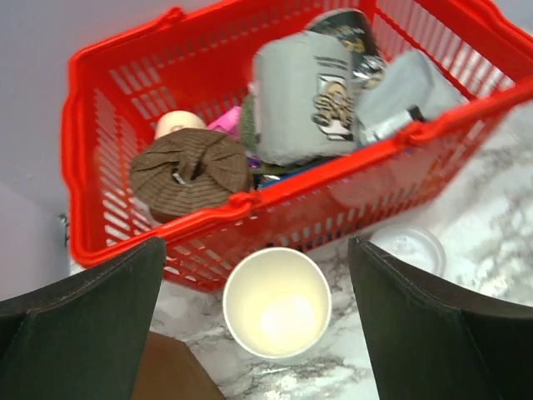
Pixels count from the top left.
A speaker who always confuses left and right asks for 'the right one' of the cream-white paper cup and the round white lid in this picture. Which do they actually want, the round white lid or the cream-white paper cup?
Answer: The cream-white paper cup.
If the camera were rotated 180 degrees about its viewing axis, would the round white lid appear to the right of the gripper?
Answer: No.
